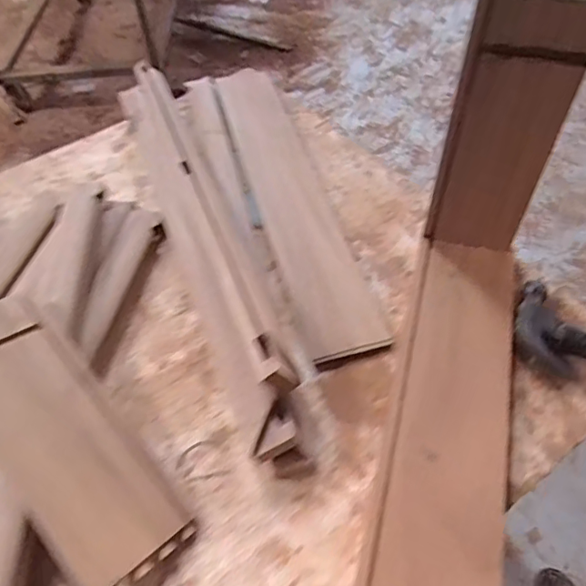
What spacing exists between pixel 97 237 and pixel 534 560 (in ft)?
3.602

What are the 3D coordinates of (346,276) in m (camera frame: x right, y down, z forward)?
(0.069, -0.022, 0.671)

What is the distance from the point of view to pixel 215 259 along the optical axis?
602 millimetres

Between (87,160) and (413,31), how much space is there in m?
1.797

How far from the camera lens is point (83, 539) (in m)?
0.457

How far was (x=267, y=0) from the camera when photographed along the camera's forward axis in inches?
93.04

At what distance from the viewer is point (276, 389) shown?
50.8cm

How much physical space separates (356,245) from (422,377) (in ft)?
0.713

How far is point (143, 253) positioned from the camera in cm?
69.9

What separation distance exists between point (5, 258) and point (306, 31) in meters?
1.898

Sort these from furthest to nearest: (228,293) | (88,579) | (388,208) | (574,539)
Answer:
1. (574,539)
2. (388,208)
3. (228,293)
4. (88,579)

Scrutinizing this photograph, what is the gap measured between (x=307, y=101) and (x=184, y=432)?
177.1cm

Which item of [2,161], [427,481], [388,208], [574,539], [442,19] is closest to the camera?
[427,481]

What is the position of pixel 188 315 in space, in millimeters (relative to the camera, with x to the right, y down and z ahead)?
(-130, 28, 649)

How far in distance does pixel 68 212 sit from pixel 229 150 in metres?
0.253

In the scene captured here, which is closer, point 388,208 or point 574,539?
point 388,208

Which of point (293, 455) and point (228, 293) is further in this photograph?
point (228, 293)

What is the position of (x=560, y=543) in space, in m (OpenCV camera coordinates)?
(0.584, 0.546, 1.133)

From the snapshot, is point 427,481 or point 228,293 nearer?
point 427,481

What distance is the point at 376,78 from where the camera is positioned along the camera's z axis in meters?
2.084

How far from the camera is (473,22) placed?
1.504ft

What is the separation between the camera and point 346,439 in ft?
1.792

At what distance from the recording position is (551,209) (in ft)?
5.628
